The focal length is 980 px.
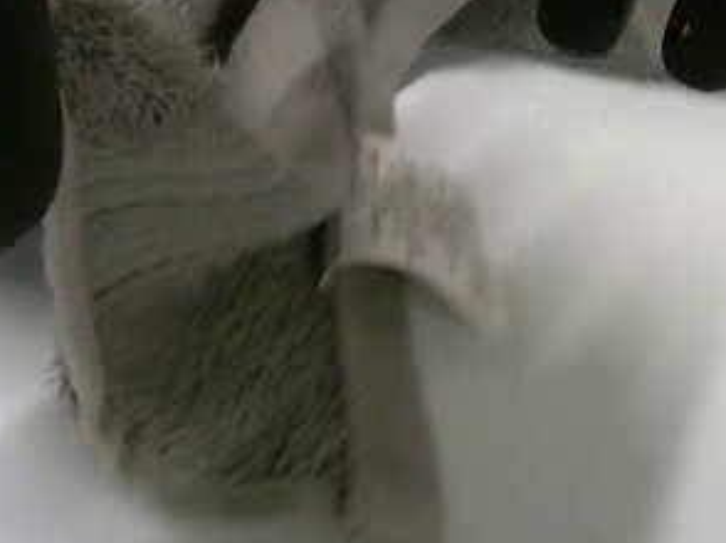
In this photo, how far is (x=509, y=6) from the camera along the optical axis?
11.90 inches

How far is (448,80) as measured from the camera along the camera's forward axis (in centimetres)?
27.8

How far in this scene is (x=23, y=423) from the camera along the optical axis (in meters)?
0.15

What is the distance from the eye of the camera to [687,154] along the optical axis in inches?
11.17

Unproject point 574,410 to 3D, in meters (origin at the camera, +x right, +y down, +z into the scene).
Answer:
(0.040, 0.026, 0.191)

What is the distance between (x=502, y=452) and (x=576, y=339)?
1.55 inches

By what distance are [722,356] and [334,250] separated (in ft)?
0.29

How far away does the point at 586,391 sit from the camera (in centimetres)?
19.6

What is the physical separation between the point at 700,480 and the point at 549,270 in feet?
0.18

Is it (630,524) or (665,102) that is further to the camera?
(665,102)

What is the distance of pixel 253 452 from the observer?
16.2 cm

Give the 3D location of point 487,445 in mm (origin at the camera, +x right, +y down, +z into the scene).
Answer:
(22, 31, 178)

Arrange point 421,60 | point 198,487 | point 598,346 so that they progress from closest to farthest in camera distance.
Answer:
point 198,487 < point 598,346 < point 421,60

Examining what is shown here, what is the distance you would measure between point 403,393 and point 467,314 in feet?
0.09

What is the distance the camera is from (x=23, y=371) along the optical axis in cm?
16.2

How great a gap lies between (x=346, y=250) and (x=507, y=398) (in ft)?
0.14

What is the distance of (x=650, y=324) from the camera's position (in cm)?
21.7

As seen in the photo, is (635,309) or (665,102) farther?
(665,102)

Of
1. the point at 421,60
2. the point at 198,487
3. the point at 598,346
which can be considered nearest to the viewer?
the point at 198,487

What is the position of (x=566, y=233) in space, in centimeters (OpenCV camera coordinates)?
(4.9, -0.9, 23.5)

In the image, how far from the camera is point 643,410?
0.20 metres
